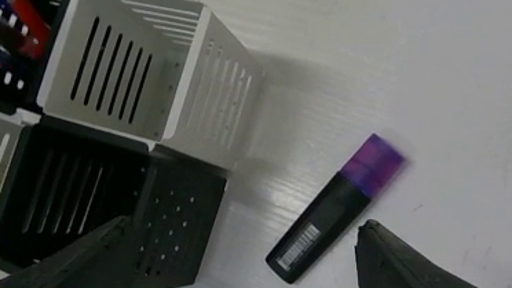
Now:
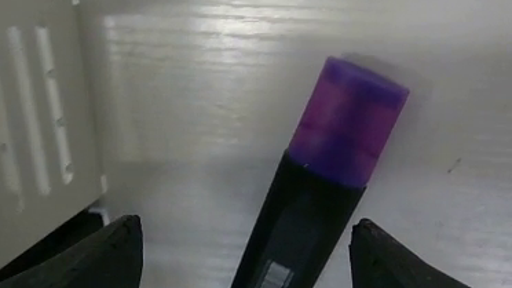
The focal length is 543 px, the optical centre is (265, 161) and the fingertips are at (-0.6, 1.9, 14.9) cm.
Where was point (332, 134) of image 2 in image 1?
[365, 167]
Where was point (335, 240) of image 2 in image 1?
[349, 222]
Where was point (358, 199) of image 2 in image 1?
[366, 204]
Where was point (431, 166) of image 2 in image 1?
[407, 204]
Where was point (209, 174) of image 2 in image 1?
[292, 176]
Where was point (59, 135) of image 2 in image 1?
[224, 133]
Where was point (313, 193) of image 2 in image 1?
[345, 193]
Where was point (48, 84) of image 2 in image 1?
[231, 108]
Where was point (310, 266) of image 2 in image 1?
[331, 232]
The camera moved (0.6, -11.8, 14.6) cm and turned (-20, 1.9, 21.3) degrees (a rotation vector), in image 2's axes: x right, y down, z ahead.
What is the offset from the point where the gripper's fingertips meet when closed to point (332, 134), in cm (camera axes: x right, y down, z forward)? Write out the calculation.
Match in image 1: (365, 167)
Lens distortion: small
With the camera's turn undone = (365, 167) rotated by (20, -1.9, -21.3) degrees = (311, -62)
Parallax in y = -62 - 134 = -196 px
Pixels from centre = -62 - 161 = -223 px
Depth = (focal length * move down - pixels from centre * move ahead) / parallax = (543 * (-11.8) - (-223) * 14.6) / (-196) = (-6407.4 - (-3255.8)) / (-196) = -3151.6 / (-196) = 16.1 cm
Right of the camera = (x - centre x) * depth / focal length = (332 - 265) * 16.1 / 543 = 2.0 cm
Down from the camera = (y - centre y) * depth / focal length = (134 - 161) * 16.1 / 543 = -0.8 cm
Offset = (right, down, depth) - fingertips = (2.0, -0.8, 16.1) - (-0.6, 1.9, 14.9) = (2.6, -2.7, 1.2) cm
Between the fingers? no
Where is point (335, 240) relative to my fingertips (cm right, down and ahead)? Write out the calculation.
Match in image 1: (349, 222)
Lens distortion: small
With the camera's turn undone = (349, 222) rotated by (20, -1.9, -21.3) degrees = (314, 1)
Parallax in y = 1 - 240 = -239 px
Pixels from centre = 1 - 161 = -160 px
Depth = (focal length * move down - pixels from centre * move ahead) / parallax = (543 * (-11.8) - (-160) * 14.6) / (-239) = (-6407.4 - (-2336)) / (-239) = -4071.4 / (-239) = 17.0 cm
Right of the camera = (x - centre x) * depth / focal length = (335 - 265) * 17.0 / 543 = 2.2 cm
Down from the camera = (y - centre y) * depth / focal length = (240 - 161) * 17.0 / 543 = 2.5 cm
Offset = (right, down, depth) - fingertips = (2.2, 2.5, 17.0) - (-0.6, 1.9, 14.9) = (2.8, 0.6, 2.1) cm
Between the fingers? no
